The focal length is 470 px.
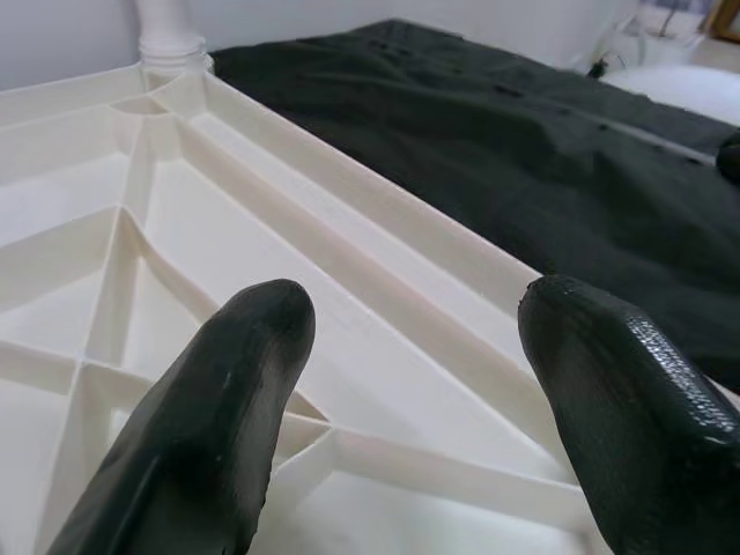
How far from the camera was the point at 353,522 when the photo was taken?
138 millimetres

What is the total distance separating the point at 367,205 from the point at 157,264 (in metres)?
0.11

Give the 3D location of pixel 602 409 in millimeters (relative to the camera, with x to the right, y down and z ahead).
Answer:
(34, 20, 70)

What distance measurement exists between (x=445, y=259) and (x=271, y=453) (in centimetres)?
16.5

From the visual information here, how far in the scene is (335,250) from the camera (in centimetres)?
22.6

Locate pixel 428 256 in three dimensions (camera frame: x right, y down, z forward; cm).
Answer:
(2.7, -1.1, 23.9)

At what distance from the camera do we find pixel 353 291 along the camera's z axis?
0.21 metres

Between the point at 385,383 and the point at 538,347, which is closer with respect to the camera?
the point at 538,347

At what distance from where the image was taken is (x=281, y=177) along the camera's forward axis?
0.896ft

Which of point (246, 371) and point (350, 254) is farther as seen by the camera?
point (350, 254)

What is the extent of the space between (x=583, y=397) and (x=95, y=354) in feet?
0.51

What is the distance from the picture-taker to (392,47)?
502 mm

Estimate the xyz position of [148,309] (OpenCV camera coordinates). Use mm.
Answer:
(-93, 13, 192)

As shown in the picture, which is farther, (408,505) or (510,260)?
(510,260)

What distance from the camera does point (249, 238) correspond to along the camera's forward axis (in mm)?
233

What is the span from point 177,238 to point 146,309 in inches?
1.83

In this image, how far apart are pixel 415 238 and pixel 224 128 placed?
0.17m

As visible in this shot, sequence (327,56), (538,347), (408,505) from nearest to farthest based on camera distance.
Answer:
(538,347) < (408,505) < (327,56)

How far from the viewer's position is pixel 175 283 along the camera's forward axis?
0.20m

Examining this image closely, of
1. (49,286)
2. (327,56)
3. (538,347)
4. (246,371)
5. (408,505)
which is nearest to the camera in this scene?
(246,371)

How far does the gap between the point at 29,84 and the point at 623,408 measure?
371 millimetres

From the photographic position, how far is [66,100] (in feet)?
0.90

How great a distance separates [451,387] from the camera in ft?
0.58
